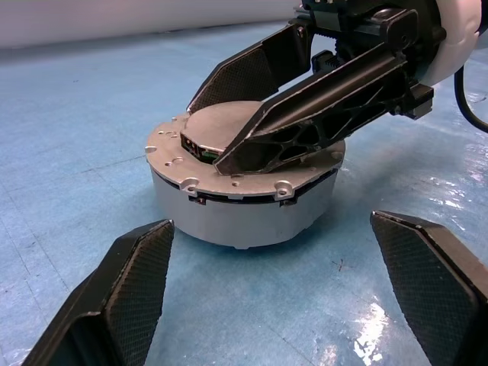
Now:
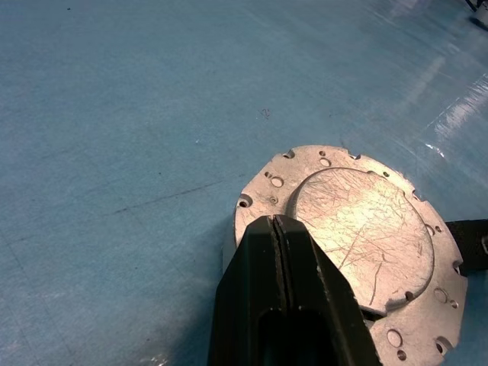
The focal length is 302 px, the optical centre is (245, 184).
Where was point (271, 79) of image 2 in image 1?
hidden
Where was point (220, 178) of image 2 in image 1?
hidden
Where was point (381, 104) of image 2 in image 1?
hidden
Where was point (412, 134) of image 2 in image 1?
hidden
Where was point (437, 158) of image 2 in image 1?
hidden
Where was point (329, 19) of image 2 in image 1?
hidden
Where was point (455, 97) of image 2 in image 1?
hidden
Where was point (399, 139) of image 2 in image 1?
hidden
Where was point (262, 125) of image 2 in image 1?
hidden
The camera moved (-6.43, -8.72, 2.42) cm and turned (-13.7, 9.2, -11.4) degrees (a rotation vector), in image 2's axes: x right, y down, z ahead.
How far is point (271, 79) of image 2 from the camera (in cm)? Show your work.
Same point in image 1: hidden, so can't triangulate
Estimated depth ≈ 25.5 cm
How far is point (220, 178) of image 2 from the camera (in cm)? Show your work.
Same point in image 1: hidden, so can't triangulate
Estimated depth ≈ 17.0 cm
